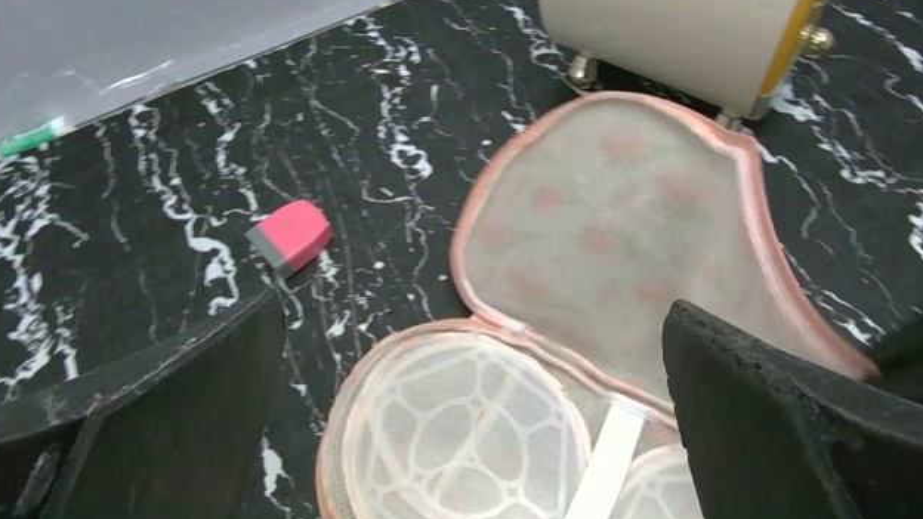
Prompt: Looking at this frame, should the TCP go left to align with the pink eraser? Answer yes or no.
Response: Yes.

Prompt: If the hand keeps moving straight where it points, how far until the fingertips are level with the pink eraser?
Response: 8 inches.

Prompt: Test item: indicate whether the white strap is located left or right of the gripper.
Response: Right.

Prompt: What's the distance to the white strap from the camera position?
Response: 15 inches.

